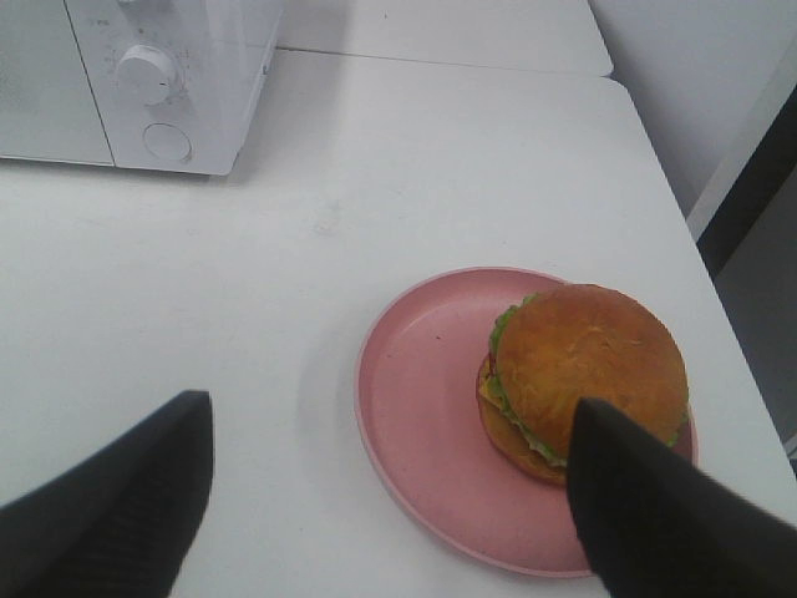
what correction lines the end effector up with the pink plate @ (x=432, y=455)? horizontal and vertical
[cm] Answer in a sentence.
To aim the arm at the pink plate, jog it 2.4 cm right and 15.7 cm down.
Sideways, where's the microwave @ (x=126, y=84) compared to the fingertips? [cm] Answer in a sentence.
The side offset from the fingertips to the microwave works out to 18.2 cm left.
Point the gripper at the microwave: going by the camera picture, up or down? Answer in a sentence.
To aim directly at the microwave, the end effector must shift, in its own camera frame, up.
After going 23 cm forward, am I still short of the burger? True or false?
false
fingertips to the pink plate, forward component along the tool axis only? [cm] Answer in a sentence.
Only counting the approach direction, the pink plate is forward of the fingertip plane by 20.3 cm.
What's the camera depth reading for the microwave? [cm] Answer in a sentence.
From the viewpoint of this photo, the microwave is 43.6 cm away.
